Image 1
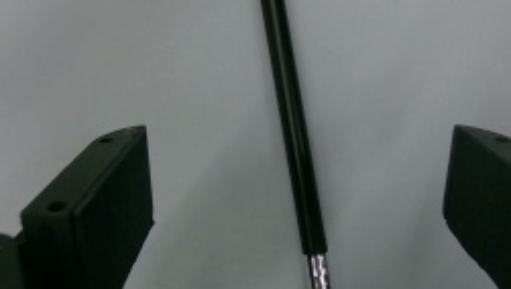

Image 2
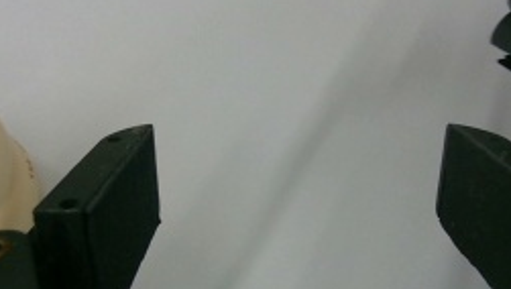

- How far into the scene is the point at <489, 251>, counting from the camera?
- Approx. 8.3 centimeters
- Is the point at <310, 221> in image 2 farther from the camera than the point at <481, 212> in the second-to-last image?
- Yes
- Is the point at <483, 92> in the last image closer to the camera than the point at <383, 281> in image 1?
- No
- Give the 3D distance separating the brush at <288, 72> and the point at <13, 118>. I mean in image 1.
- Approx. 9.0 centimeters
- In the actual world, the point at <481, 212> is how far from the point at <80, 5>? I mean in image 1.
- Approx. 13.1 centimeters
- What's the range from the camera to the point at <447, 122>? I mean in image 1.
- Approx. 13.3 centimeters
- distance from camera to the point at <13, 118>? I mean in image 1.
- Approx. 14.4 centimeters
